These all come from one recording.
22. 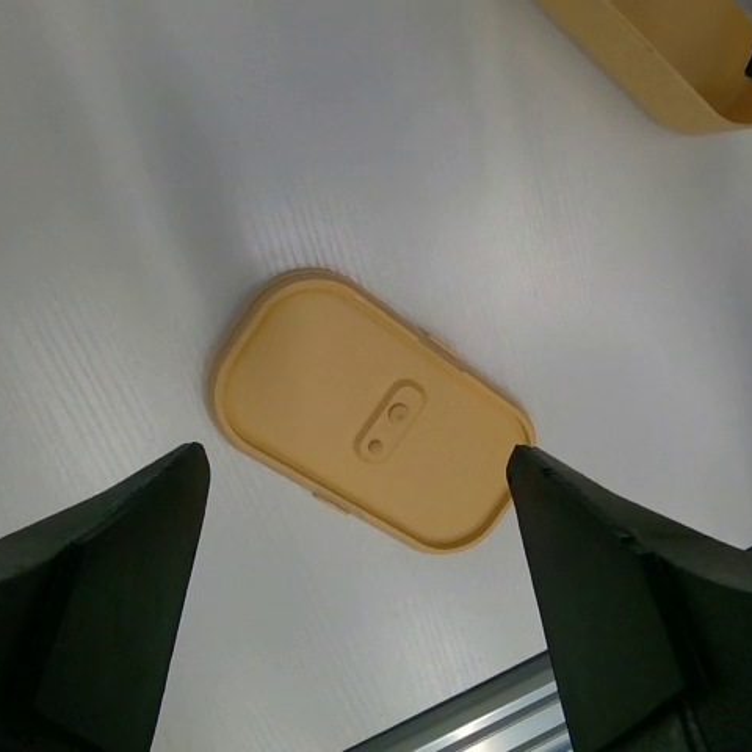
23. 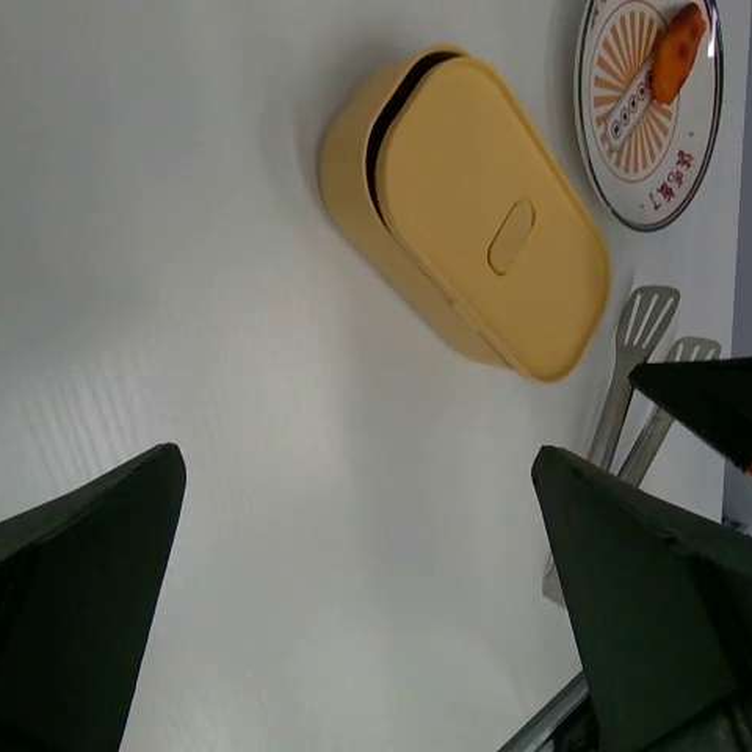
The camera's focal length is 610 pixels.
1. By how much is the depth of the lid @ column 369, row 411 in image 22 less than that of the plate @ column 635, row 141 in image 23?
5.7 inches.
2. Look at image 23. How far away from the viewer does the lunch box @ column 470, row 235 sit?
About 12.2 inches.
